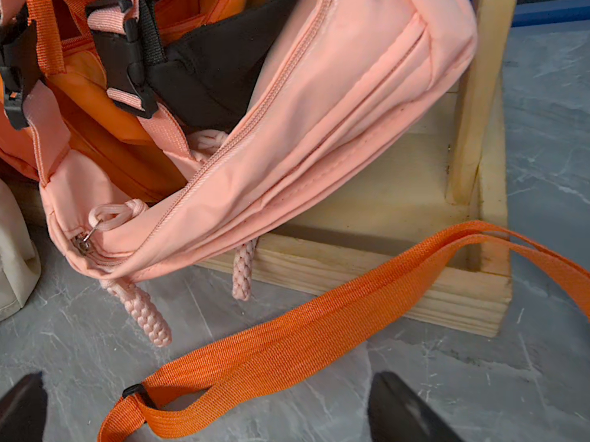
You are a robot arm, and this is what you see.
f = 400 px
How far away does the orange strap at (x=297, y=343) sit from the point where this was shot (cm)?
~28.5 cm
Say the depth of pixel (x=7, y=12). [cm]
~16.4 cm
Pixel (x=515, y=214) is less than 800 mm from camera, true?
yes
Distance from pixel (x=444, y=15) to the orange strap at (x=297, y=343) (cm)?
~20.1 cm
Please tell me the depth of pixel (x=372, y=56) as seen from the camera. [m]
~0.175 m
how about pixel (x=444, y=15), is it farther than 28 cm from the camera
no
